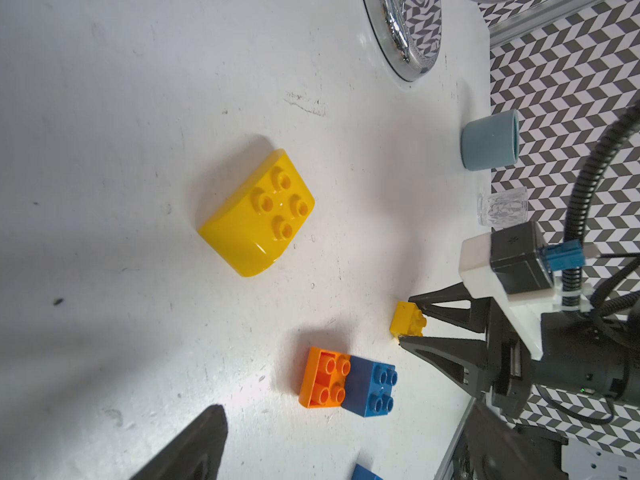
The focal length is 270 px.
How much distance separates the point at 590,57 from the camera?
0.533 meters

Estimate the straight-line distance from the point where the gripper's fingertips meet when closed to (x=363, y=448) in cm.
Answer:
17.8

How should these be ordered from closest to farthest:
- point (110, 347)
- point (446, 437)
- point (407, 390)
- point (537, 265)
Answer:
point (110, 347) → point (537, 265) → point (407, 390) → point (446, 437)

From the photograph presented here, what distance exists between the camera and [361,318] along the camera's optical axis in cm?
22.7

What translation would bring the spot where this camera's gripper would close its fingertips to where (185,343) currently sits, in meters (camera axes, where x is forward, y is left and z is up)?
(0.030, 0.065, 0.011)

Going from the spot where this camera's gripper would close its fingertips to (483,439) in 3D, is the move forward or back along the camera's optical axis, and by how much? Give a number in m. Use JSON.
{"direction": "back", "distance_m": 0.020}

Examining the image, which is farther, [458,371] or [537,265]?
[458,371]

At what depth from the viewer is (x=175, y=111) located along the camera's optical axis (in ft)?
0.405

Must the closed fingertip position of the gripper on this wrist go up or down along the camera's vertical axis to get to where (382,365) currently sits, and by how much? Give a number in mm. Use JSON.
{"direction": "down", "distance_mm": 26}

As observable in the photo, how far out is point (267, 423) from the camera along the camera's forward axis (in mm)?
154

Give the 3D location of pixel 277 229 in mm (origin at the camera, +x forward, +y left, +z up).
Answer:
(136, 20, 4)

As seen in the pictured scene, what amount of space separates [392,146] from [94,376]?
0.882 ft

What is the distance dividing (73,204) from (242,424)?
0.399 ft

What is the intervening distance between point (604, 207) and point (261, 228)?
2.387 feet

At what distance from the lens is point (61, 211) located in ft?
0.313

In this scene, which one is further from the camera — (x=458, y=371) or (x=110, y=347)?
(x=458, y=371)

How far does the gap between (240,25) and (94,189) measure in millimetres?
108

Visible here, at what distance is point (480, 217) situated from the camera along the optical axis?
1.720 ft

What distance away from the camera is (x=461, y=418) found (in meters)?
0.433

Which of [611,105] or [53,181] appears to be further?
[611,105]

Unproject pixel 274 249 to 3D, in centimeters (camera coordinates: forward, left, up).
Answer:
(13.8, 2.2, -0.5)

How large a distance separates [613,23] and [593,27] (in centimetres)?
2.8

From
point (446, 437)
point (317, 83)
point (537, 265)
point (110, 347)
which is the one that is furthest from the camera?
point (446, 437)

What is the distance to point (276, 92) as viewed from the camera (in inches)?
6.56

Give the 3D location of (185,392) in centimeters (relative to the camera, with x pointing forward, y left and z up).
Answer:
(12.2, 6.1, -6.6)

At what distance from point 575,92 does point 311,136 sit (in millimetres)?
680

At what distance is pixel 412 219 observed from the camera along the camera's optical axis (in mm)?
302
